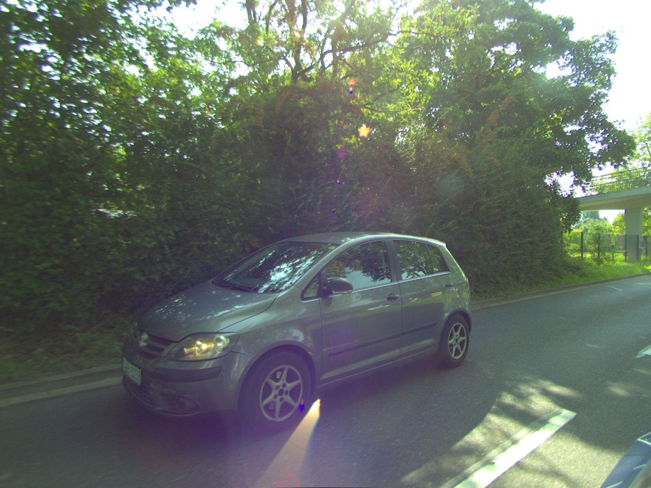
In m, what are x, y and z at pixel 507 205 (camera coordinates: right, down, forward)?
(5.04, -1.04, 11.18)

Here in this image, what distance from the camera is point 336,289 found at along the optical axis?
5085 mm

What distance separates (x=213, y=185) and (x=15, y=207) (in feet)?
10.1

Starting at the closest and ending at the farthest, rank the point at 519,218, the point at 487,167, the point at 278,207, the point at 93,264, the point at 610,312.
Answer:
the point at 93,264 → the point at 278,207 → the point at 610,312 → the point at 487,167 → the point at 519,218

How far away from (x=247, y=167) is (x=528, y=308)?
6700mm

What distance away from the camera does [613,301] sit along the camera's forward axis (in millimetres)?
10037

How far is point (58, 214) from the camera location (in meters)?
5.17

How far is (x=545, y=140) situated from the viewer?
49.9 ft

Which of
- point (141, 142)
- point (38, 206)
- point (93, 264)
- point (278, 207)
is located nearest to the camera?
point (38, 206)

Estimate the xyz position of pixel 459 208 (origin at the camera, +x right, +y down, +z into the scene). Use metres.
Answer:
(3.17, -0.80, 9.51)

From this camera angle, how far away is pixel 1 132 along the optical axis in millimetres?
4650

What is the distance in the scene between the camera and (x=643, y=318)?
7.87m

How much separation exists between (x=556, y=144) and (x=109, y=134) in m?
14.7

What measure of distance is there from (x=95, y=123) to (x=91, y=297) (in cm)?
209

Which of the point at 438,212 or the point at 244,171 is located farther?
the point at 438,212

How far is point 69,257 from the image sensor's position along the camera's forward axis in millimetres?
5053

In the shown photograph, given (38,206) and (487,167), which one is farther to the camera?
(487,167)

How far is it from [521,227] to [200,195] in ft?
32.2

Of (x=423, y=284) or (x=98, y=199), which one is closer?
(x=423, y=284)

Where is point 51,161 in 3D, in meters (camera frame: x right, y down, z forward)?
(-3.16, -0.92, 4.67)

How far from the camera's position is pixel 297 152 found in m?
6.94

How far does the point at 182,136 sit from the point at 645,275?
2088 cm

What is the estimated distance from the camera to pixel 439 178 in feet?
31.9
